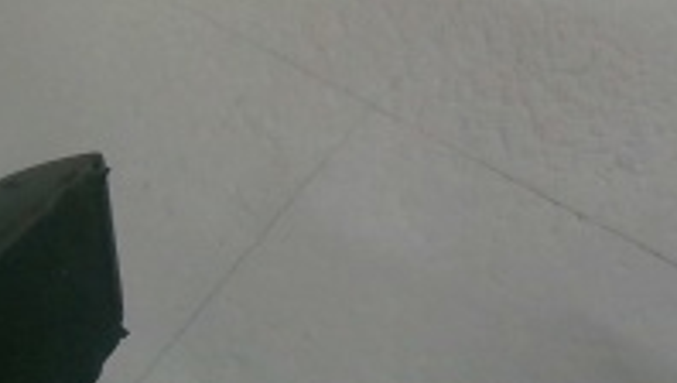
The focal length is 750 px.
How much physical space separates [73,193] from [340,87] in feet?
0.346

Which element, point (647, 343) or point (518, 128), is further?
point (518, 128)

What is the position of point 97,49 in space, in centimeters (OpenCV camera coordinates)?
(-6.4, -3.9, 20.6)

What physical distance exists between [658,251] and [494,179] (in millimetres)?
37

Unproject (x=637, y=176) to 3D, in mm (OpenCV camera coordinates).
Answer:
(63, -3, 152)

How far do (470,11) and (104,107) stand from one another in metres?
0.096

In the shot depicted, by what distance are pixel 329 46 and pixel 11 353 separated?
0.130 m

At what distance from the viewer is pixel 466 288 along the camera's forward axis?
149mm

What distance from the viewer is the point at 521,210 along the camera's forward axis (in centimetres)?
15.5

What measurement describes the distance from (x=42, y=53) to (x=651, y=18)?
0.527 feet

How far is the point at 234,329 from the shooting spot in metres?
0.157

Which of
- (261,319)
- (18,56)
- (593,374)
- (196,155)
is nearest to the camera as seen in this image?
(593,374)

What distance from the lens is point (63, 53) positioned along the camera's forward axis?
0.683ft

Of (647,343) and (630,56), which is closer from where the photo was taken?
(647,343)

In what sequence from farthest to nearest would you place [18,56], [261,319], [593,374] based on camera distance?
[18,56] → [261,319] → [593,374]

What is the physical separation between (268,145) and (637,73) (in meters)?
0.088

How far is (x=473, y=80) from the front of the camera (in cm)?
17.3

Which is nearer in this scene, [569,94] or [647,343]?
[647,343]

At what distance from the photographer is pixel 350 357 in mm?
149

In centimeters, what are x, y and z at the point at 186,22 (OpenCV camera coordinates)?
(-4.1, -4.6, 20.4)

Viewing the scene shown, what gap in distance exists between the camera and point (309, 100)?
0.181 meters

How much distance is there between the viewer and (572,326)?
141 mm

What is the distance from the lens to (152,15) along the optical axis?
208 mm
